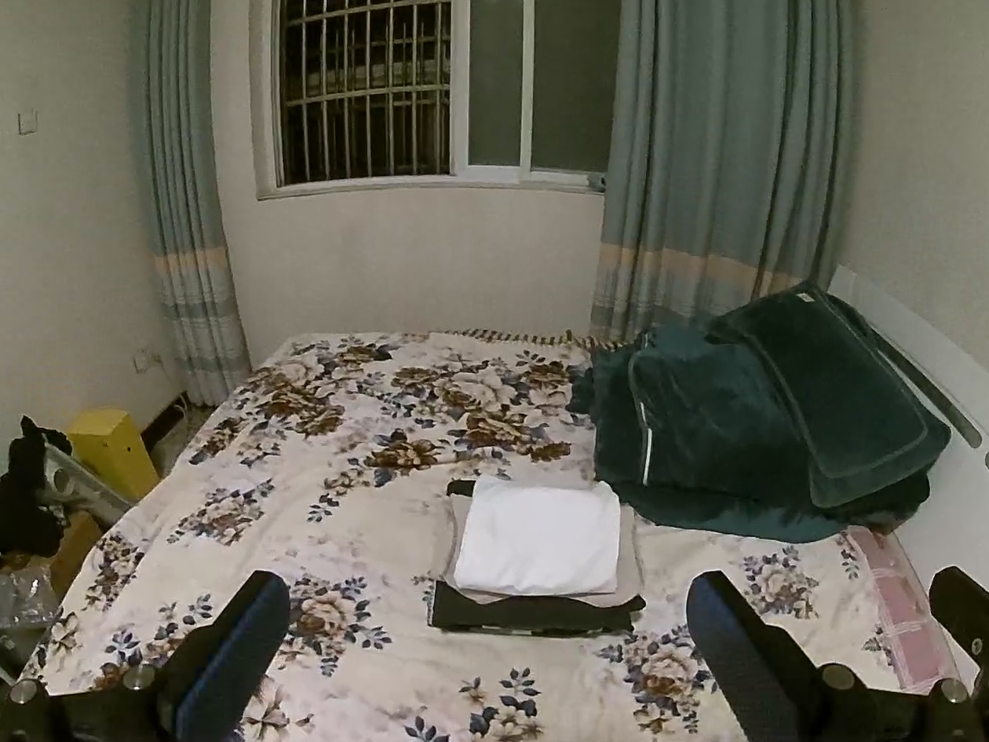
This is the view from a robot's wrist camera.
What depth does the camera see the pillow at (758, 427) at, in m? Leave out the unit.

0.876

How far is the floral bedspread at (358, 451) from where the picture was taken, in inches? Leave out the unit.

42.9

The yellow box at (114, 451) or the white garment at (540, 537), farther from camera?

yellow box

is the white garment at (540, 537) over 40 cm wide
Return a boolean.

false

